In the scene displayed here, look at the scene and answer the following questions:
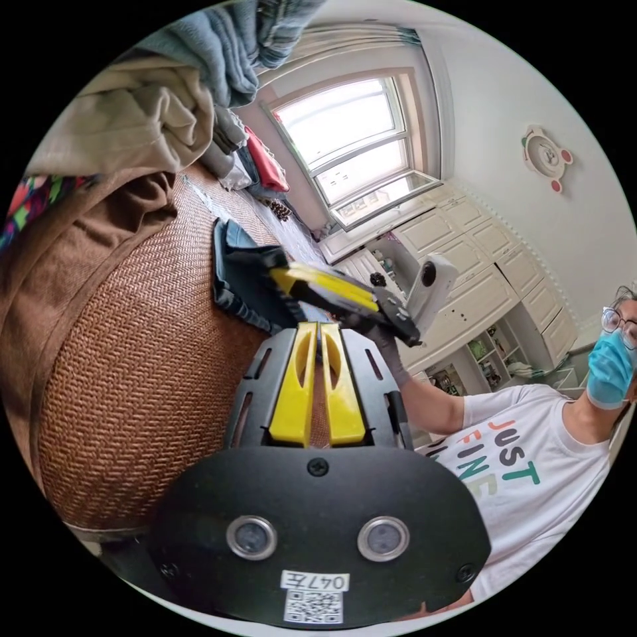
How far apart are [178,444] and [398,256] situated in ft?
11.206

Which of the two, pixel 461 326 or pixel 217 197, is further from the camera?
pixel 461 326

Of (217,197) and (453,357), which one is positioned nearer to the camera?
(217,197)

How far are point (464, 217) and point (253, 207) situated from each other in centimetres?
327.2

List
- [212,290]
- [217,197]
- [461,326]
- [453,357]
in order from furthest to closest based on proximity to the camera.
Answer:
[453,357] > [461,326] > [217,197] > [212,290]

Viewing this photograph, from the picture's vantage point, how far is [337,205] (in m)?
3.193

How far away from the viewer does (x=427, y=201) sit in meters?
2.531

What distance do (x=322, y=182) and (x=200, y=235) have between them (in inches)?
137.57

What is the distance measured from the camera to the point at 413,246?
2.496 m

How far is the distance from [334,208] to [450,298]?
8.484ft

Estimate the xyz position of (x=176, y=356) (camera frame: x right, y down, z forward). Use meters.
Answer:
(-0.129, 0.031, 0.136)

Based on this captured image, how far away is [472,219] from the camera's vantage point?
6.959 feet

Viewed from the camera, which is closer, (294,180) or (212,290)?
(212,290)

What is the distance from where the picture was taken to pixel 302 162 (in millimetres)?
2048

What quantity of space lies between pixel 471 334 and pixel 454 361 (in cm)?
76.9

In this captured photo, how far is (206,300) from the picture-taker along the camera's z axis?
0.688 ft

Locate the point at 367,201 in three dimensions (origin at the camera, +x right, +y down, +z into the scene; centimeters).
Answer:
(91.2, -232.9, 308.6)

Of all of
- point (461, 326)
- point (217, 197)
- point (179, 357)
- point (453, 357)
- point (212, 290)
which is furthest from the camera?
point (453, 357)

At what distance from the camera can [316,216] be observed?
306.6cm

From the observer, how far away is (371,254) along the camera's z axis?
2777 mm

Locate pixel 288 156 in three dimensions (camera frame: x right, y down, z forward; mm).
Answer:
(-422, -2249, 1918)

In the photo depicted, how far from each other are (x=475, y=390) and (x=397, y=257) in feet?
8.470

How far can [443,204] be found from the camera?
2398mm
